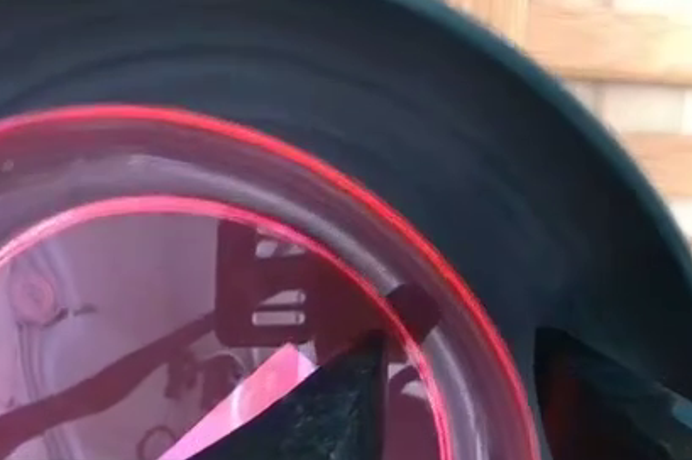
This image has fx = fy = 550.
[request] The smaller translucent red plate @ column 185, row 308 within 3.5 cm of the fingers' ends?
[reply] No
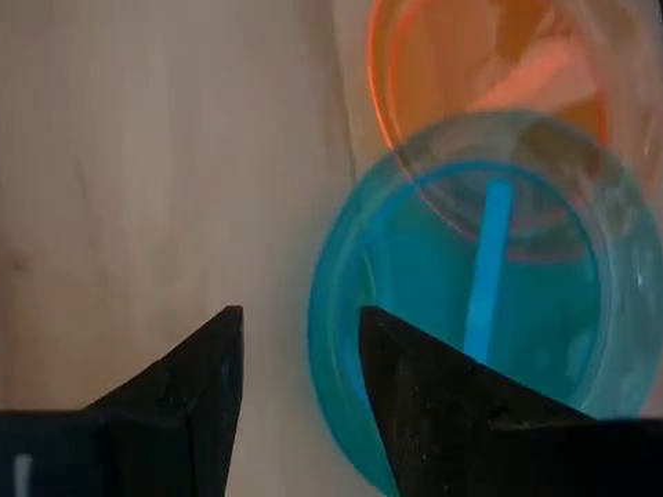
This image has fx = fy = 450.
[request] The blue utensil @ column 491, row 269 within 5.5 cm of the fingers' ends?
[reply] No
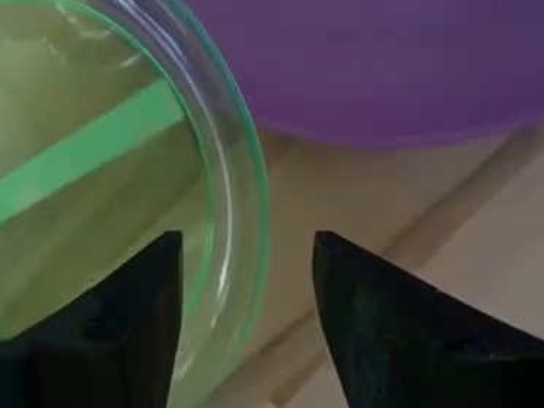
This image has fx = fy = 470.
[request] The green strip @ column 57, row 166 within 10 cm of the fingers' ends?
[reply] Yes
